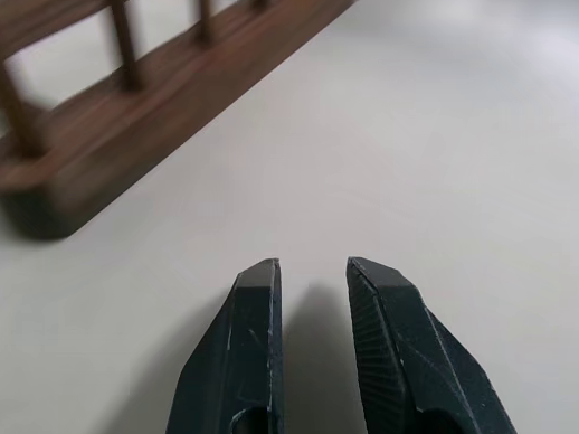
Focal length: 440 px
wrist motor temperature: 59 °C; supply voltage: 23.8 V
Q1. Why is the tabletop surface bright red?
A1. It isn't red; it's whitish-grey

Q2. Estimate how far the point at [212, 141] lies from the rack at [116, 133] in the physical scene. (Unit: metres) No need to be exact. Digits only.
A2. 0.04

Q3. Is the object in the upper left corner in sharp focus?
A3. No, it's blurry

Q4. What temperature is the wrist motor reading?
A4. 59 °C

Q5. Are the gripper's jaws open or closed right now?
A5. Open, with a gap between them

